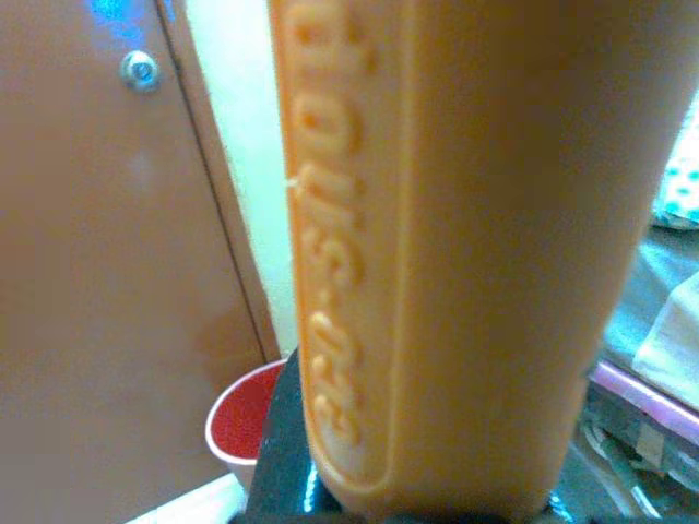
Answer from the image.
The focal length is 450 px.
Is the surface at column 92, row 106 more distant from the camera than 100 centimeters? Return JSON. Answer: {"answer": false}
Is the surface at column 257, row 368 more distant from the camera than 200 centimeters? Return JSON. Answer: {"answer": false}
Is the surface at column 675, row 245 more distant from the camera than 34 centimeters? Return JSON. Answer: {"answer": true}
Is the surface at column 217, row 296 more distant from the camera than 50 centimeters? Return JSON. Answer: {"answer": true}
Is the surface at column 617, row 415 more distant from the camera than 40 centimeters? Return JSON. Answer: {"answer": true}
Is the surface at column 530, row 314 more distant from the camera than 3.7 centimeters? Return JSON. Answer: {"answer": true}
